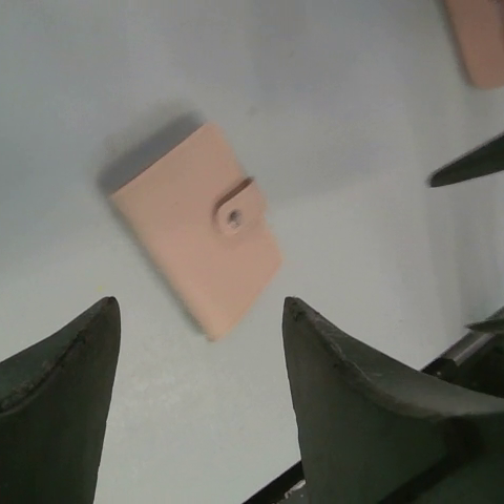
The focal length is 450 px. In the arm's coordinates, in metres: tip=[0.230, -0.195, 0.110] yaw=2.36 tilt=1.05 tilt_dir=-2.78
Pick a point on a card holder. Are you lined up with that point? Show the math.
Card holder: at (191, 205)
Going straight down, the gripper lands at: (86, 293)
Gap right in the picture ≈ 0.053 m
Gap up in the picture ≈ 0.047 m
Picture right, in the arm's axes = (cos(yaw), sin(yaw)) = (cos(2.36), sin(2.36)) = (-0.710, 0.704)
Picture up, in the arm's axes = (-sin(yaw), cos(yaw)) = (-0.704, -0.710)
Move = gap right × picture right + gap up × picture up = 0.053 × (-0.710, 0.704) + 0.047 × (-0.704, -0.710) = (-0.071, 0.004) m
New position = tip + move = (0.230, -0.195) + (-0.071, 0.004) = (0.159, -0.191) m
Distance to move = √((-0.071)² + 0.004²) = 0.071 m
Lined up (within 0.02 m)? 0.071 ≥ 0.02, so no
